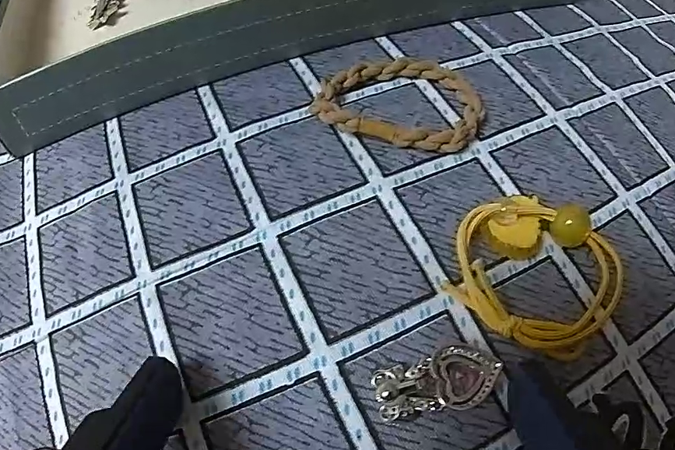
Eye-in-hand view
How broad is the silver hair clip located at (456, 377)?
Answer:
0.6 in
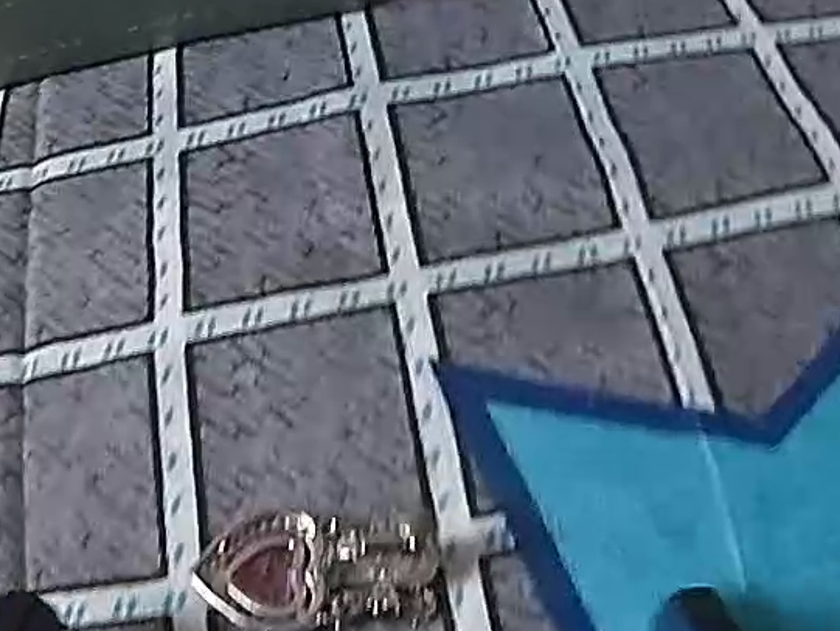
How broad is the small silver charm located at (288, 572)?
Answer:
0.6 in
